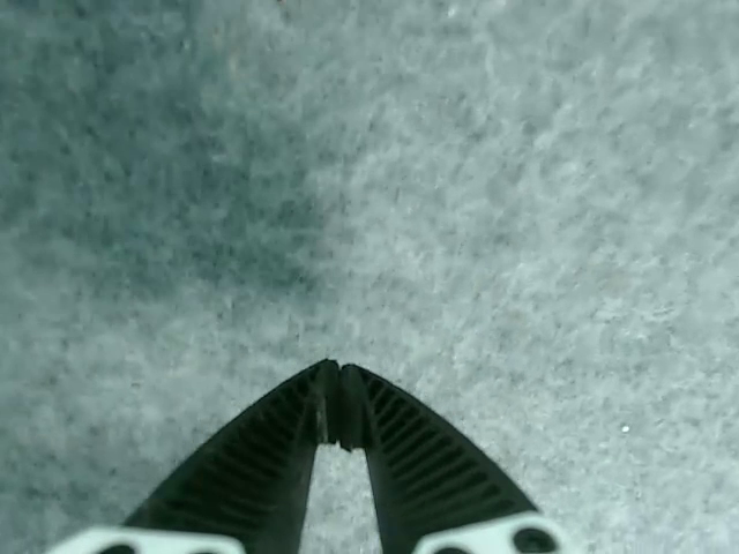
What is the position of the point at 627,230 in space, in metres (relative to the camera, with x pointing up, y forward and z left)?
(0.013, 0.144, -0.068)

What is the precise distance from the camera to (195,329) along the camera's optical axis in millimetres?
144

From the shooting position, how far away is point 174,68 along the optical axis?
13.0 centimetres

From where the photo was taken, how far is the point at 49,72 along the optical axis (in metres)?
0.129

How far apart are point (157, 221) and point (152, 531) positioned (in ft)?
0.280

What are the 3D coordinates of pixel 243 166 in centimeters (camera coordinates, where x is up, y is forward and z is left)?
(2.9, 13.5, 3.6)

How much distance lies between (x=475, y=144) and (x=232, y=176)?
2.52 inches

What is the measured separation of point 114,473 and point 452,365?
0.102 metres

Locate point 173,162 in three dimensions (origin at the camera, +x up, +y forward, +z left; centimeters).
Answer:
(3.0, 13.4, 5.4)

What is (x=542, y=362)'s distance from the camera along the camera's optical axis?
0.500 ft

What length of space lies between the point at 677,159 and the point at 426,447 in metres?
0.106

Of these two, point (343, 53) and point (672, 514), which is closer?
point (343, 53)

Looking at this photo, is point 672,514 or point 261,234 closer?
point 261,234

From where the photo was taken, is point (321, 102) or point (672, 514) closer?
point (321, 102)

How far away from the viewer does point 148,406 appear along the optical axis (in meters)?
0.147

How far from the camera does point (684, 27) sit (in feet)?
0.445

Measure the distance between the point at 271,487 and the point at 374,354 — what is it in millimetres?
64

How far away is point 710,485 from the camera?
0.164 meters

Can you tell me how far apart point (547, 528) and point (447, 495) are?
0.055 feet

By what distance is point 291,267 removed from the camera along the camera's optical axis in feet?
0.464

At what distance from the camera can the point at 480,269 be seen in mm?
144
